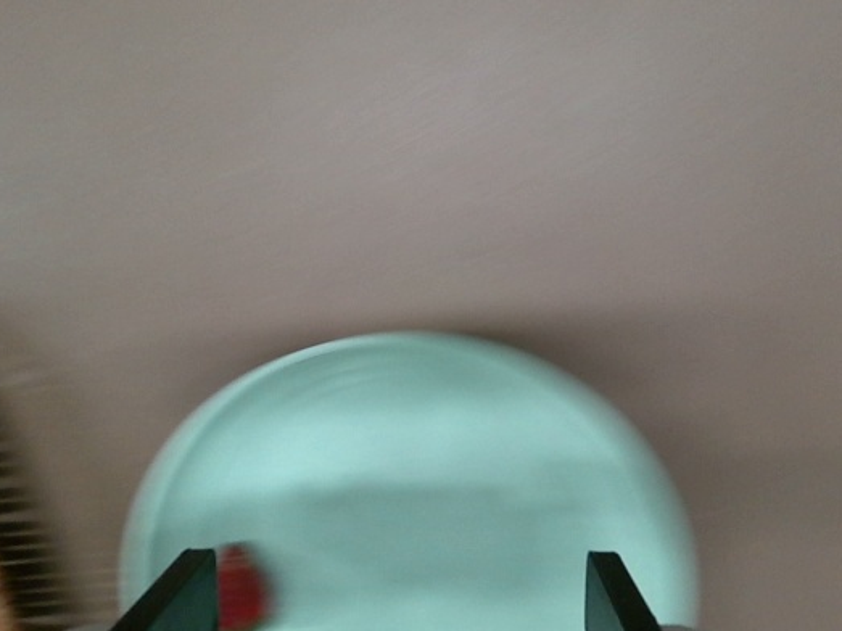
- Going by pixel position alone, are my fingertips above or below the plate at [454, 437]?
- Below.
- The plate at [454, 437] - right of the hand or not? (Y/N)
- Y.
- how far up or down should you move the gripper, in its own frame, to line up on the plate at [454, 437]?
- Up: 1.5 cm.
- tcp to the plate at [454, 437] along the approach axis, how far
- Approx. 7.2 cm.
